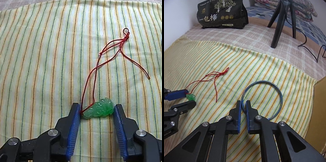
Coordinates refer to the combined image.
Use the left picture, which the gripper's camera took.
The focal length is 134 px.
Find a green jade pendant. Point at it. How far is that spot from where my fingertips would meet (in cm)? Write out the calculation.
Where the fingertips would meet: at (95, 108), depth: about 13.1 cm
Green jade pendant: at (98, 109), depth: about 11.7 cm
Ahead = object depth - fingertip depth = 11.7 - 13.1 = -1.4 cm
Right of the fingertips: about 0.3 cm
Down from the fingertips: about -0.2 cm
Distance = sqrt(ahead^2 + right^2 + down^2) = sqrt((-1.4)^2 + 0.3^2 + (-0.2)^2) = 1.4 cm
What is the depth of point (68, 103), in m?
0.12
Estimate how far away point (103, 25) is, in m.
0.16
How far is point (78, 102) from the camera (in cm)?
12.1
